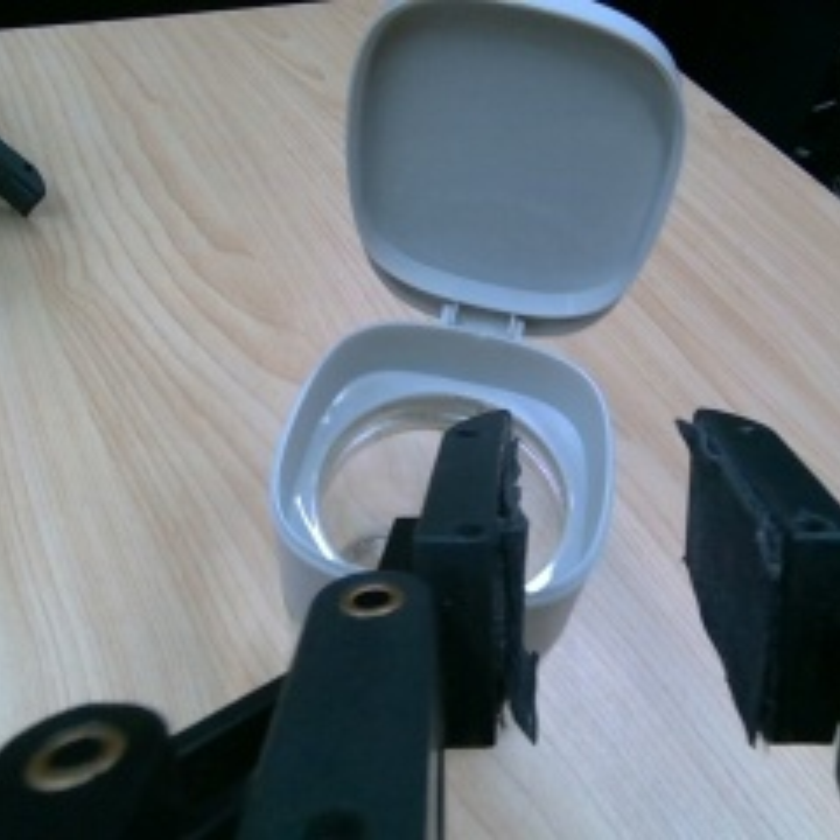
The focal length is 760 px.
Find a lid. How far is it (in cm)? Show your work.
Location: (516, 106)
Edges: (351, 161), (677, 161)
Apparent size = 677 − 351 = 326 px
True size ≈ 7.4 cm
Depth = focal length × true size ÷ apparent size = 760 × 7.4 ÷ 326 = 17.3 cm
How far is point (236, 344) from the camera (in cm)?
31.4
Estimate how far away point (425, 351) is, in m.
0.190
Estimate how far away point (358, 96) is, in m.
0.164
